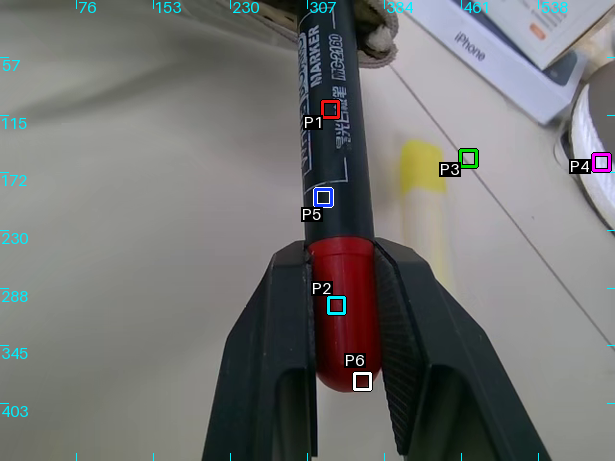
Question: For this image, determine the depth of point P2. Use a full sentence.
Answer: Along the camera's viewing axis, point P2 is 3.2 in out.

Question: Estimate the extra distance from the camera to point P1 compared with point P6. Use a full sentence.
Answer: The depth of point P1 exceeds that of point P6 by 0.9 in.

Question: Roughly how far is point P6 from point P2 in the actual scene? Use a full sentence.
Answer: A straight line from point P6 to point P2 would be 0.6 in long.

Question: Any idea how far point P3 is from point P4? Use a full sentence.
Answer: The 3D distance between point P3 and point P4 comes to 4.2 in.

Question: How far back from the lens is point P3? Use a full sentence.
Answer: Point P3 has a depth from the camera of 10.4 in.

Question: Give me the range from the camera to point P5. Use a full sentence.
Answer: The distance from the camera to point P5 comes out to 3.7 in.

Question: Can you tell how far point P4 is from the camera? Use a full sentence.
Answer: Point P4 is at a depth of 11.0 in.

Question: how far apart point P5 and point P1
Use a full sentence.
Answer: From point P5 to point P1 it is 1.0 in.

